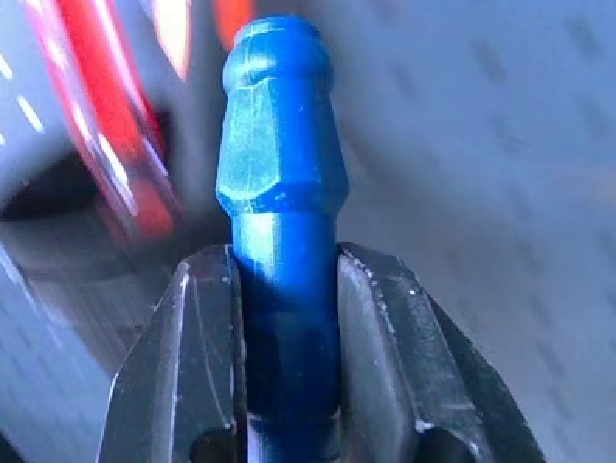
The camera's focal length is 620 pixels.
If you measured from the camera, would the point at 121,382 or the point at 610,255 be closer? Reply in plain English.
Pretty sure it's the point at 121,382.
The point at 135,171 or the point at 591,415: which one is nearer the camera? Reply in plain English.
Should be the point at 135,171.
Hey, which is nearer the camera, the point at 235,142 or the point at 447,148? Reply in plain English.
I'd say the point at 235,142.
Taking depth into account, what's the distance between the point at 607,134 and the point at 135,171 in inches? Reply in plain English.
I get 5.3 inches.
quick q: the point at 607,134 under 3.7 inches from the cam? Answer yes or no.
No.
